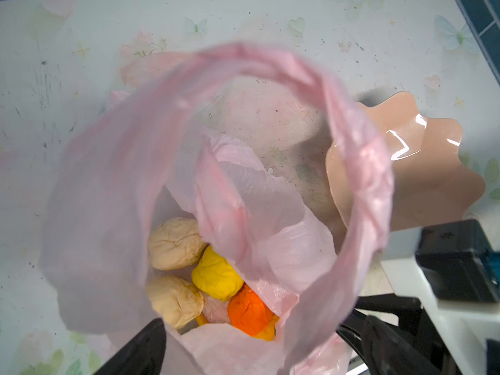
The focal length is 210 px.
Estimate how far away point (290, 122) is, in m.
0.376
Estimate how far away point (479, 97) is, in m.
0.451
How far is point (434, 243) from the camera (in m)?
0.119
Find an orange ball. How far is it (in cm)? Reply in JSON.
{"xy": [251, 315], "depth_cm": 26.5}
